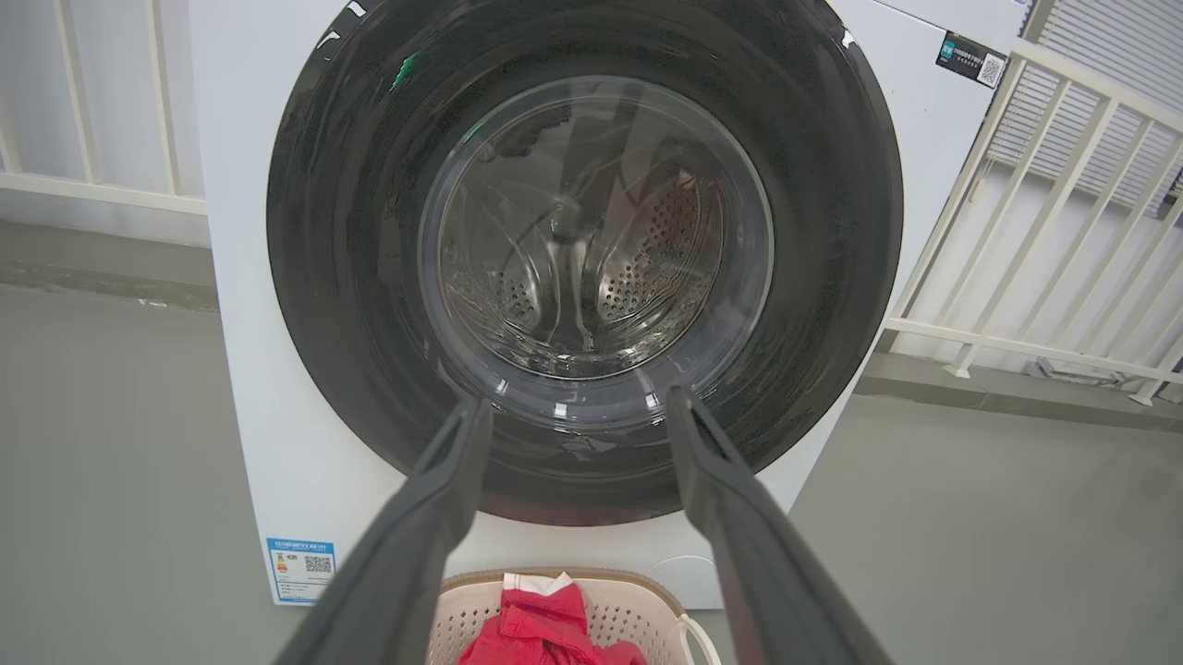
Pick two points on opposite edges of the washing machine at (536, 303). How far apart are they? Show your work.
Real span ≈ 51.3 cm
Opposite edges: (221, 303), (891, 303)
Span in the image = 891 - 221 = 670 px
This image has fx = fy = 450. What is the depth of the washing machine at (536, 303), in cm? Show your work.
Depth = focal length × real span / span in the image = 450 × 51.3 / 670 = 34.5 cm
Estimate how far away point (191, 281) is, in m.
0.95
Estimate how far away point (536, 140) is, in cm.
32.5
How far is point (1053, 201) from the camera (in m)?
0.95
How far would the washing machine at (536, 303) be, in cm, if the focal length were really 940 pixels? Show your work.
Depth = focal length × real span / span in the image = 940 × 51.3 / 670 = 72.0 cm
